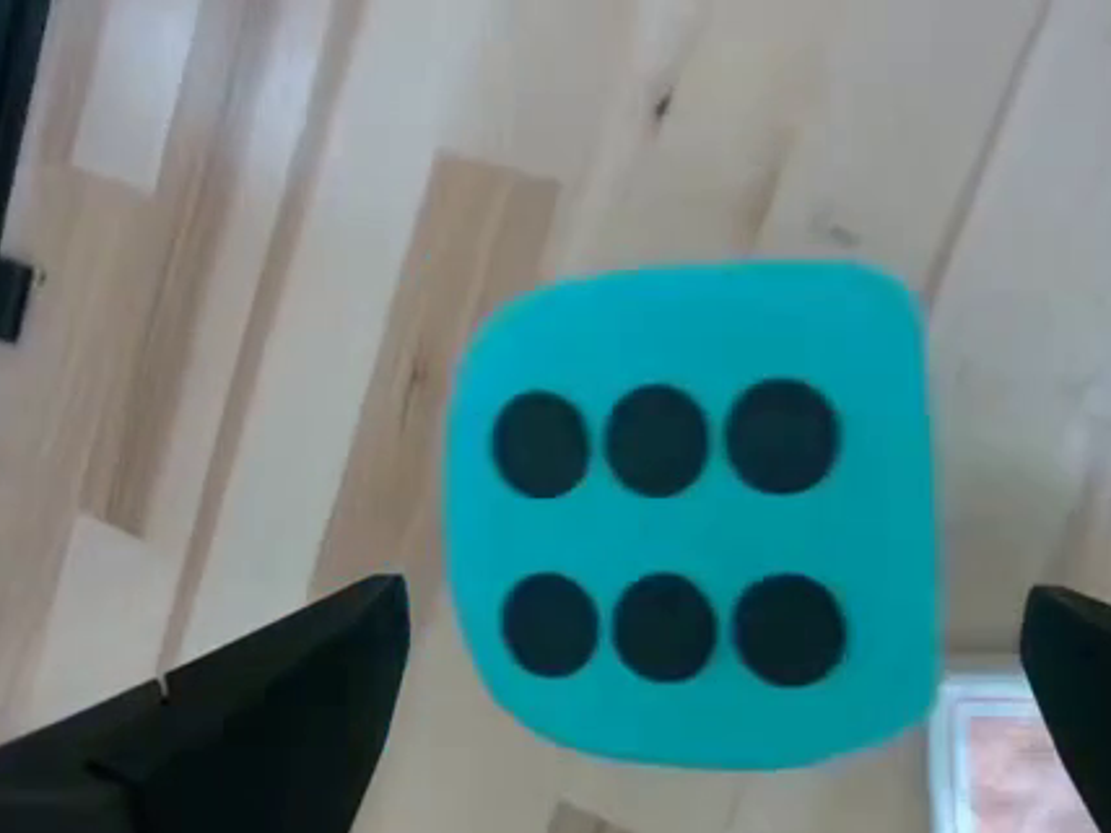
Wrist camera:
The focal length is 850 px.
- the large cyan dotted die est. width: 71 millimetres
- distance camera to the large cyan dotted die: 119 millimetres
